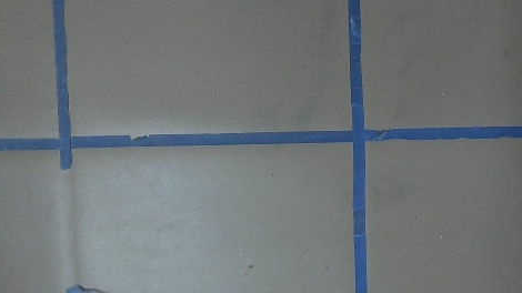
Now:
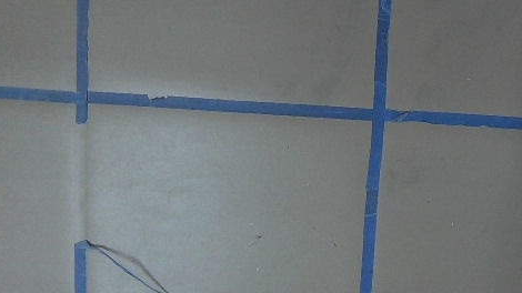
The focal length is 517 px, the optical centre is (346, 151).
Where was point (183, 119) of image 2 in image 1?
[167, 156]
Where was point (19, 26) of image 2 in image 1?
[0, 78]
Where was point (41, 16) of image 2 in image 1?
[21, 67]
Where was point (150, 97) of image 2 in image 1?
[132, 137]
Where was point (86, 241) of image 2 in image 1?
[77, 286]
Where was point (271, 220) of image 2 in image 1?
[261, 249]
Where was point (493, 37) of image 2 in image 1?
[462, 51]
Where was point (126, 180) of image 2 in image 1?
[114, 221]
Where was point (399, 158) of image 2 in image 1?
[382, 176]
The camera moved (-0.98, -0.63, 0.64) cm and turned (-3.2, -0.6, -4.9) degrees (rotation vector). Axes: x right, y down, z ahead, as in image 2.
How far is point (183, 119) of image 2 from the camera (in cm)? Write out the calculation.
Same point in image 1: (167, 156)
Lens distortion: small
Without the rotation = (167, 156) rotated by (3.2, 0.6, 4.9) degrees = (174, 112)
Parallax in x = 174 - 183 = -9 px, too small to triangulate
Depth ≈ 42.8 cm
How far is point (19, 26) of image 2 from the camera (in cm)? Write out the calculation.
Same point in image 1: (0, 78)
Lens distortion: small
Without the rotation = (0, 78) rotated by (3.2, 0.6, 4.9) degrees = (13, 20)
Parallax in x = 13 - 19 = -6 px, too small to triangulate
Depth ≈ 42.1 cm
